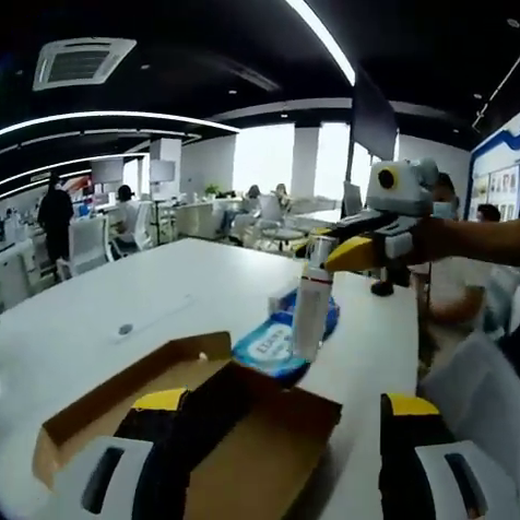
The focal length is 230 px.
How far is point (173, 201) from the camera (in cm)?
317.2
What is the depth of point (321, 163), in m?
3.971
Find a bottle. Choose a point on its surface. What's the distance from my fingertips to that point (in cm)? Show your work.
Where the fingertips would meet: at (282, 376), depth ≈ 12.4 cm
Bottle: at (317, 281), depth ≈ 20.2 cm
Forward = object depth - fingertip depth = 20.2 - 12.4 = 7.8 cm
Right of the fingertips ≈ 2.9 cm
Down from the fingertips ≈ -5.6 cm
Straight-line distance = √(forward² + right² + down²) = √(7.8² + 2.9² + (-5.6)²) = 10.0 cm
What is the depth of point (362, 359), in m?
0.432
